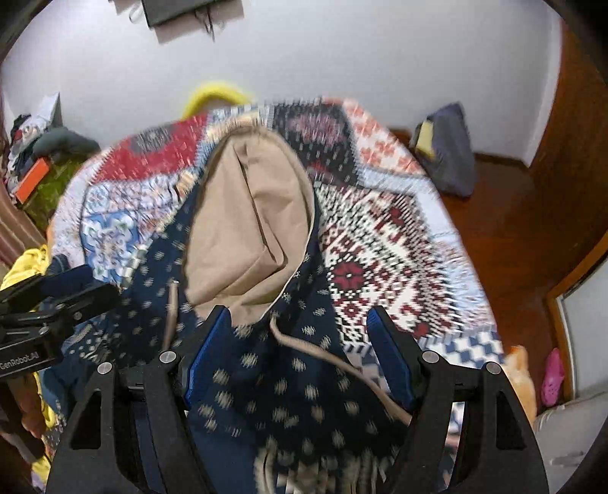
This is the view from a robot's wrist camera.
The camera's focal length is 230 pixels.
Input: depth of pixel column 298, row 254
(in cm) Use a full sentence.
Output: The depth of pixel column 298, row 254 is 22.2 cm.
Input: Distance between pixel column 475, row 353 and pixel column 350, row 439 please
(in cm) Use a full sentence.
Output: Measured in 3D, the distance from pixel column 475, row 353 to pixel column 350, row 439 is 14.8 cm.
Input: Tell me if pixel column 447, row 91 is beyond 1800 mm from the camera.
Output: no
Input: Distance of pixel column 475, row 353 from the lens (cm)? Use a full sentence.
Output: Along the camera's viewing axis, pixel column 475, row 353 is 16.5 cm out.
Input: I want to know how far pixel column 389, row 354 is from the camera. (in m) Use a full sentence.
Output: Seen from the camera, pixel column 389, row 354 lies at a depth of 0.081 m.
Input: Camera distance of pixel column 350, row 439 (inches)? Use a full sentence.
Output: From the viewpoint of this photo, pixel column 350, row 439 is 5.0 in away.
